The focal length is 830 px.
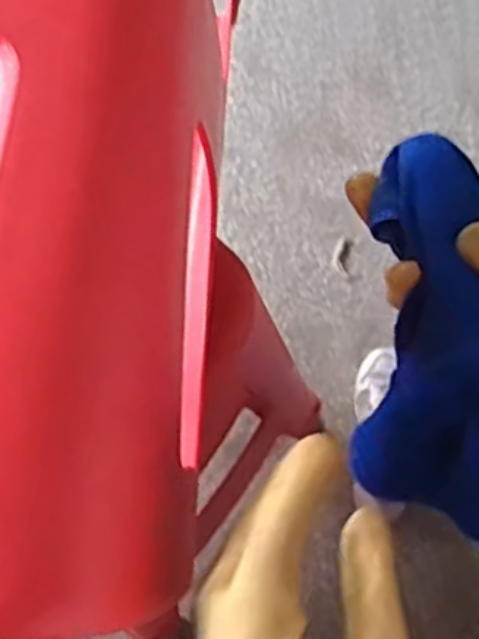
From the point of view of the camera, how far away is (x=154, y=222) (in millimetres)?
355

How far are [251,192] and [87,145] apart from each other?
99.9cm

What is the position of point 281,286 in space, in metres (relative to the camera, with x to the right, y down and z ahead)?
(0.064, -0.050, 1.250)

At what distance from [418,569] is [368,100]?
2.414ft

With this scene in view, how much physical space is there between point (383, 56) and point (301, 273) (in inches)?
16.04

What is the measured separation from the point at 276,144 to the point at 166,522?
105.2cm

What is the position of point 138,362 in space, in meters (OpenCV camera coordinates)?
(-0.042, 0.018, 0.343)

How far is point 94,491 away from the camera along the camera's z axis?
0.314 meters

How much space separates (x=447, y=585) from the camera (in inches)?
43.37

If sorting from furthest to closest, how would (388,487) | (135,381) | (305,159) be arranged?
(305,159) > (388,487) > (135,381)

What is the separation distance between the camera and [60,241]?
310mm

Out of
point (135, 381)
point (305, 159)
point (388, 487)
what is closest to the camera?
point (135, 381)

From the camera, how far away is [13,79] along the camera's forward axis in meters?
0.323

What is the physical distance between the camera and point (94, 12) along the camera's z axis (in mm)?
322

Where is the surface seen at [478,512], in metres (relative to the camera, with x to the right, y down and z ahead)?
(0.148, 0.119, 0.506)

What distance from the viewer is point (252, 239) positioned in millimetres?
1281

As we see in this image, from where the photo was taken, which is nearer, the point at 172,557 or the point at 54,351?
the point at 54,351

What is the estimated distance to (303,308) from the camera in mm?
1232

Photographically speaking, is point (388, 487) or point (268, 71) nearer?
point (388, 487)

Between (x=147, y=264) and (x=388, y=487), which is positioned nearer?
(x=147, y=264)

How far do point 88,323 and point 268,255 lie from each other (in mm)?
962

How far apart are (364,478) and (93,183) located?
0.306 metres

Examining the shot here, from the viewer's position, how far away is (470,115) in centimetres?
135.3
